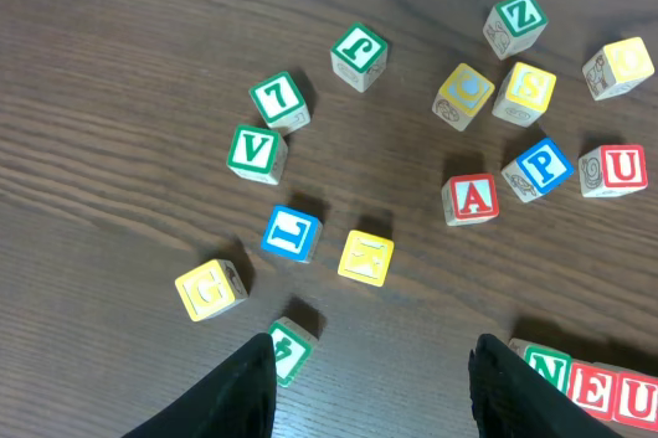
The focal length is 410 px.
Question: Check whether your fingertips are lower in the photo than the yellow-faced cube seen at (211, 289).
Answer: yes

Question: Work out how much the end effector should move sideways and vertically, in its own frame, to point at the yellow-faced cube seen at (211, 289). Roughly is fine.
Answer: left: 10cm; down: 8cm

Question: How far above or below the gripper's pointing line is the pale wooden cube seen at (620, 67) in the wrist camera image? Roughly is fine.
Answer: up: 4cm

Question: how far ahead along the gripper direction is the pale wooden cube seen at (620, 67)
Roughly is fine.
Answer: 23cm

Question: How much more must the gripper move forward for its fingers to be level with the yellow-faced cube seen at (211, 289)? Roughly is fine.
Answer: 14cm

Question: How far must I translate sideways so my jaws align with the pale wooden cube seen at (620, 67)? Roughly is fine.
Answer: right: 18cm

